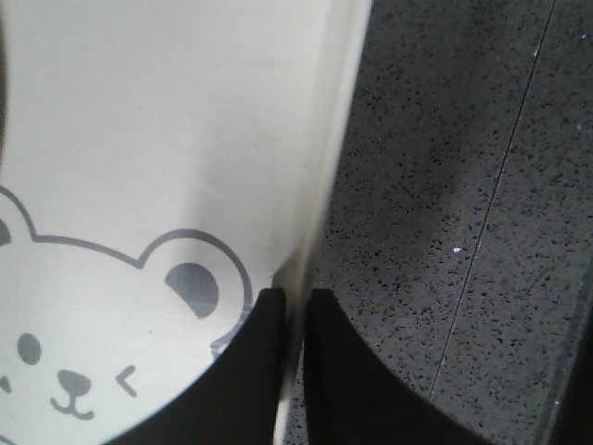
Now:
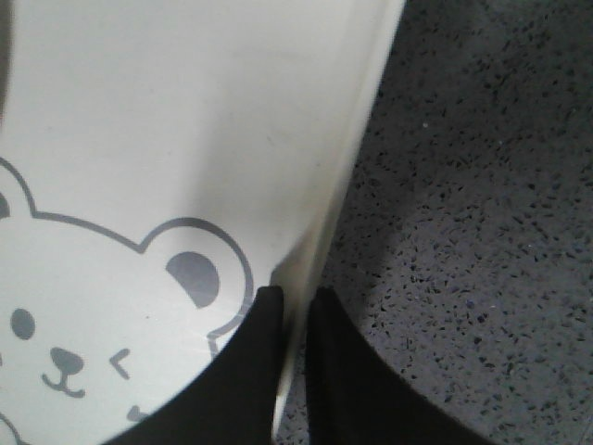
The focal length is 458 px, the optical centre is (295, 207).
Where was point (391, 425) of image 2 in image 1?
on the gripper
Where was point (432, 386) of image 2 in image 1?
[346, 300]
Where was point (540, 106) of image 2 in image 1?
[398, 113]
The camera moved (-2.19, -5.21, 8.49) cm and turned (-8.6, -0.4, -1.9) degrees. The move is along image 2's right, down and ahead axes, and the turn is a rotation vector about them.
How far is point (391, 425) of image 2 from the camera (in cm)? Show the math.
Same point in image 1: it moves with the camera, so can't triangulate
Depth by eye ≈ 6.2 cm
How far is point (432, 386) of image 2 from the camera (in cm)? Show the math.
Same point in image 1: (346, 300)
Lens distortion: small
Without the rotation = (346, 300) rotated by (8.6, 0.4, 1.9) degrees = (346, 232)
Shift in y = 232 - 386 = -154 px
Pixels from centre = 232 - 207 = 25 px
Depth = (focal length * move down - pixels from centre * move ahead) / shift = (458 * (-5.21) - 25 * 8.49) / (-154) = (-2386.18 - 212.25) / (-154) = -2598.43 / (-154) = 16.9 cm
